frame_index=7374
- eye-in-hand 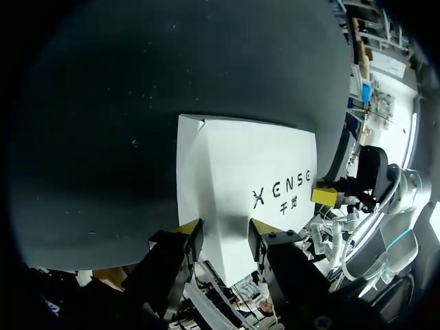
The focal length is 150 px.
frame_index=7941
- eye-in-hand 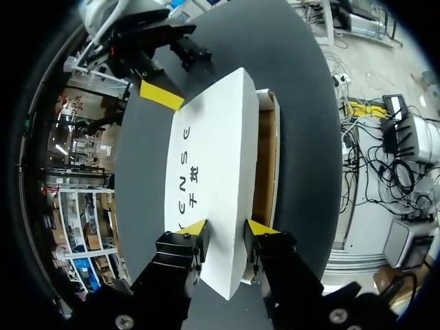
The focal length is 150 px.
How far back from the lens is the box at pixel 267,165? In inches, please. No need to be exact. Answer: 6 inches
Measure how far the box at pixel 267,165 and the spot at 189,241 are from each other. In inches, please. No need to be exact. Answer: 4 inches
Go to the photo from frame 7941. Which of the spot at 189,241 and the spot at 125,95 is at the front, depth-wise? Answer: the spot at 189,241
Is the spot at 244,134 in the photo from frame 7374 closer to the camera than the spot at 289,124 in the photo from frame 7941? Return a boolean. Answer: true
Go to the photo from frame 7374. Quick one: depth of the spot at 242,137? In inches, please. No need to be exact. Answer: 4 inches
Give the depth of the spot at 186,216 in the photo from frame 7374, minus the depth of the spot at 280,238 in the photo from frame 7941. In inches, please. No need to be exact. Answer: 2 inches
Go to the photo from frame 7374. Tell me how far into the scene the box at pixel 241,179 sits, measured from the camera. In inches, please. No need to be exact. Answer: 4 inches
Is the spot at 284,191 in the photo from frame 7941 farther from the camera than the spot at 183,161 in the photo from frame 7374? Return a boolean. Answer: true
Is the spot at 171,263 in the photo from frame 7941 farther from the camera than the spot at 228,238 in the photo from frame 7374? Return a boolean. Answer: false
